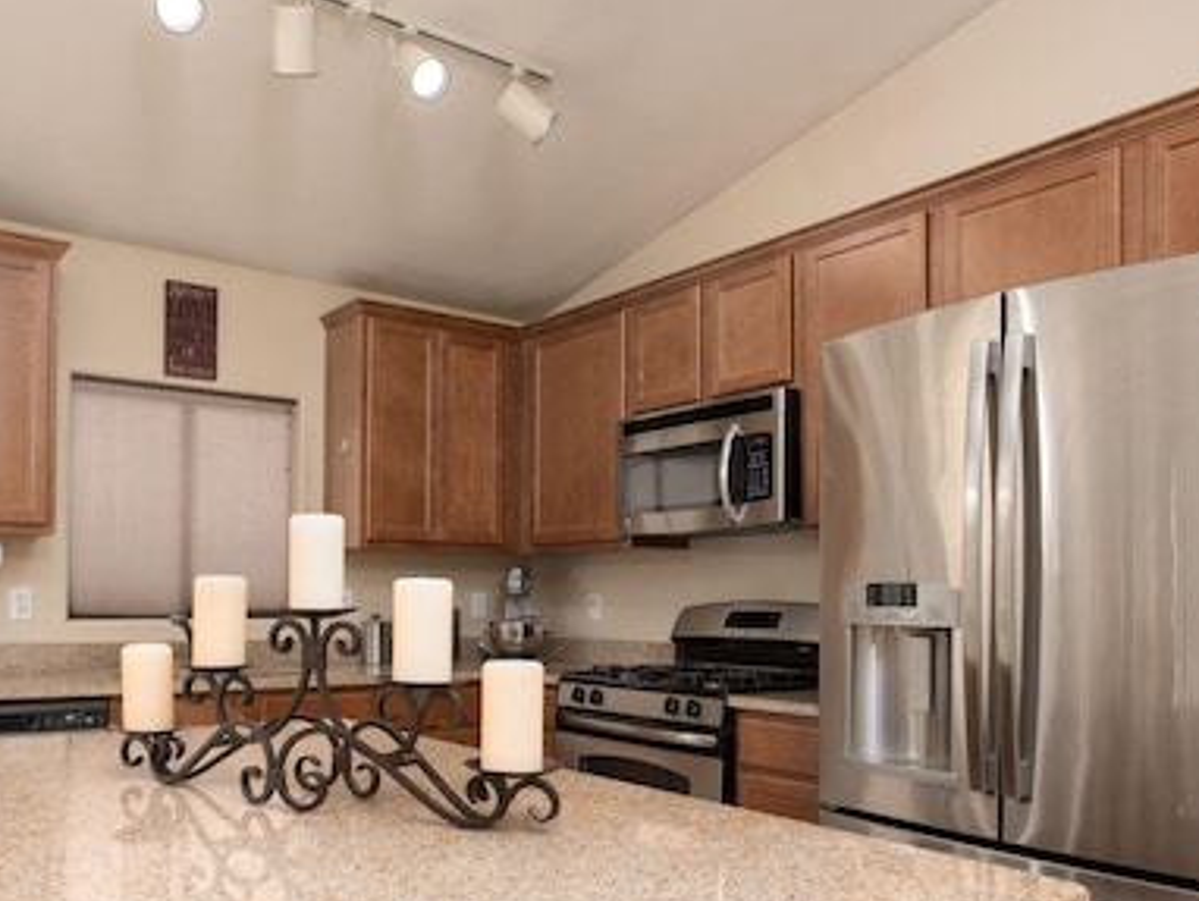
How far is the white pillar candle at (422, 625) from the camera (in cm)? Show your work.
Edge pixels: (422, 576), (422, 686)
Real size ≈ 12.7 cm
Size in the image = 686 - 576 = 110 px
Focal length ≈ 1070 px
Distance from the camera = focal length × real size / size in the image = 1070 × 12.7 / 110 = 123.5 cm
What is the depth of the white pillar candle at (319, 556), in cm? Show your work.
Edge pixels: (317, 512), (316, 611)
Real size ≈ 12.2 cm
Size in the image = √((317 - 316)² + (611 - 512)²) = 99 px
Distance from the camera = focal length × real size / size in the image = 1070 × 12.2 / 99 = 131.9 cm
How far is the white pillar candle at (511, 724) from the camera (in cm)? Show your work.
Edge pixels: (513, 658), (513, 776)
Real size ≈ 12.9 cm
Size in the image = 776 - 658 = 118 px
Distance from the camera = focal length × real size / size in the image = 1070 × 12.9 / 118 = 117.0 cm
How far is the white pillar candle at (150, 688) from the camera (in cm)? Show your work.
Edge pixels: (146, 642), (148, 734)
Real size ≈ 13.6 cm
Size in the image = √((148 - 146)² + (734 - 642)²) = 92 px
Distance from the camera = focal length × real size / size in the image = 1070 × 13.6 / 92 = 158.2 cm
